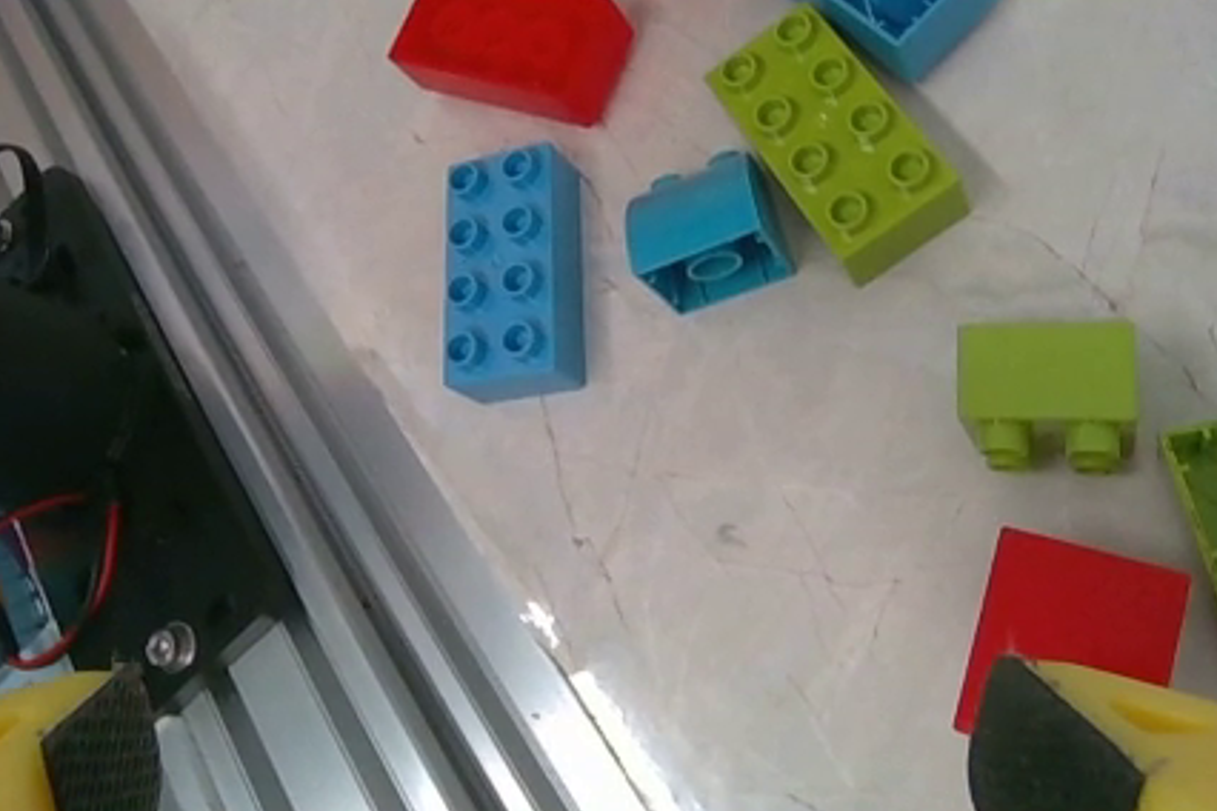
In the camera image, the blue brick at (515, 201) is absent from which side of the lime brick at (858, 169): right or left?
Right

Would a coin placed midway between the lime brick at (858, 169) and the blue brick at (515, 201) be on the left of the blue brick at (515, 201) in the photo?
No

